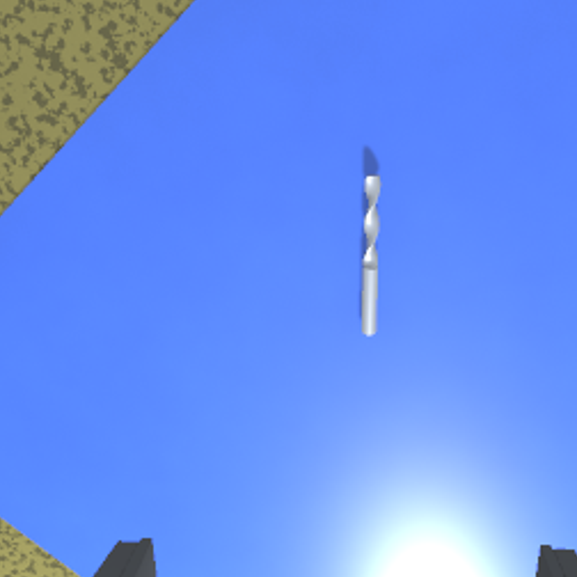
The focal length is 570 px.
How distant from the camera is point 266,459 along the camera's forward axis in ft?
0.804

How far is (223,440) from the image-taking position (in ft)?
0.804

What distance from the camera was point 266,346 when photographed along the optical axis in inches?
8.92

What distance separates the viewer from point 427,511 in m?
0.243

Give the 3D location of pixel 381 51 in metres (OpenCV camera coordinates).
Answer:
(0.031, -0.076, 0.183)

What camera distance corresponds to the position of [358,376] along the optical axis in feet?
0.738

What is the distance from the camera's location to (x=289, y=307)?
0.719 feet

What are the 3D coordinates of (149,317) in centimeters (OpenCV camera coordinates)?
(-5.1, 1.2, 23.0)

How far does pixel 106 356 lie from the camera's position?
239 mm

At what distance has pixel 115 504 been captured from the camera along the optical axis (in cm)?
26.5

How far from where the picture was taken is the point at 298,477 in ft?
0.807
